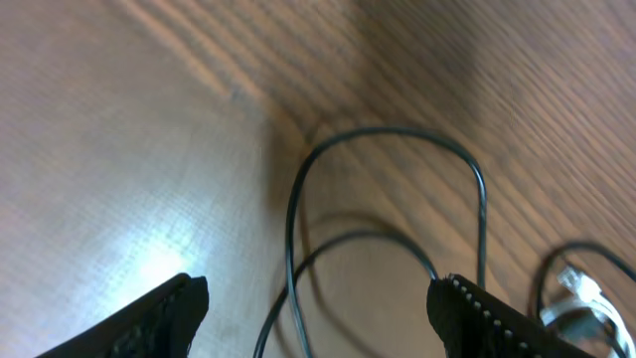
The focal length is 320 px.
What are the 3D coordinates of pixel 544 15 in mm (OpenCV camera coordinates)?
(142, -104, 203)

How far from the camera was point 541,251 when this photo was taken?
0.707 feet

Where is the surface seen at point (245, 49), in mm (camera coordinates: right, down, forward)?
(-40, -71, 175)

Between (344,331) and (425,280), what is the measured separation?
60mm

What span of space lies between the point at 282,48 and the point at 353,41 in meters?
0.041

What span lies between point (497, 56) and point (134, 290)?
254 millimetres

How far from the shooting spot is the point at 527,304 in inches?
8.55

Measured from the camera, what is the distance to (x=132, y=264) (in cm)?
17.4

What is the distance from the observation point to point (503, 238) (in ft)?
0.689

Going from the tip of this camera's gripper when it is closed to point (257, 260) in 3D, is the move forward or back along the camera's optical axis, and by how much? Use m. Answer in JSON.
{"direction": "forward", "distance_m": 0.089}

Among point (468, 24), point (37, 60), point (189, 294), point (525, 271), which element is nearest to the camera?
point (189, 294)

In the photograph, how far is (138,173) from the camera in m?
0.171

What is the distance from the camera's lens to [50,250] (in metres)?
0.166

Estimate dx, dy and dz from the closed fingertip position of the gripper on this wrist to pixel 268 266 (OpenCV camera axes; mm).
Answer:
(-29, 16, 91)

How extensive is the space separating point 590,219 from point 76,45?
329 mm

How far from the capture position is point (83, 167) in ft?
0.545

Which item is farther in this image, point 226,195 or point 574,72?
point 574,72

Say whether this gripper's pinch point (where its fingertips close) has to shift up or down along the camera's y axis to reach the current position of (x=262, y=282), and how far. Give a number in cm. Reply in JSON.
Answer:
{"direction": "down", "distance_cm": 2.6}

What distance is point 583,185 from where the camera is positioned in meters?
0.217

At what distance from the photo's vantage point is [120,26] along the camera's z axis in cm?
16.4

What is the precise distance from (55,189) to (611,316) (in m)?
0.362

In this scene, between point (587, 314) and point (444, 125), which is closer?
point (444, 125)

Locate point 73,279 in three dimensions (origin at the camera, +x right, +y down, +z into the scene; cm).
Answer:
(-13.1, 5.3, 16.9)

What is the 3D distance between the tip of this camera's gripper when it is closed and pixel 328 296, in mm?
105

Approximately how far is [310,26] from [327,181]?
8.7cm

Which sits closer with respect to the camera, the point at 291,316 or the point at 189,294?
the point at 189,294

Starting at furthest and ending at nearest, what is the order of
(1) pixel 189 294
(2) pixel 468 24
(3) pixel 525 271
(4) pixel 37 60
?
(3) pixel 525 271 > (2) pixel 468 24 > (4) pixel 37 60 > (1) pixel 189 294
